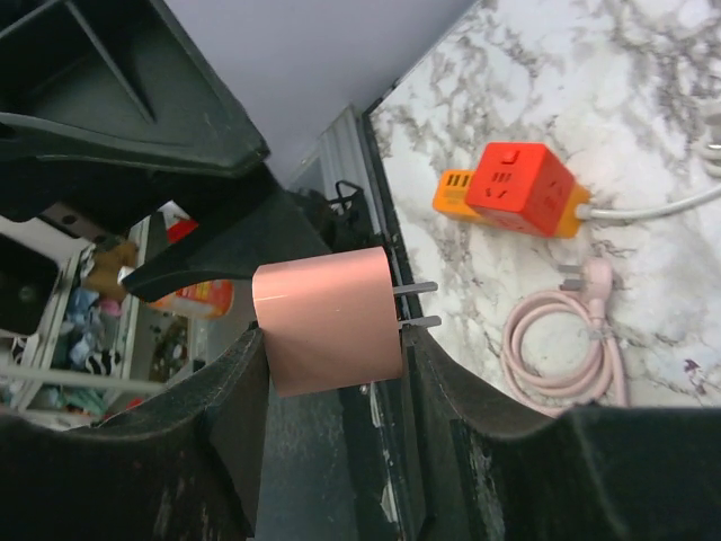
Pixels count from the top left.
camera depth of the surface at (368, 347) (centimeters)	14
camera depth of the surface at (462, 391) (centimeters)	9
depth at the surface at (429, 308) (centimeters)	50
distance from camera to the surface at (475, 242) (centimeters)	48
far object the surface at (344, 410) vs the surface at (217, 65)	surface at (217, 65)
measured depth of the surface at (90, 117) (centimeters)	13
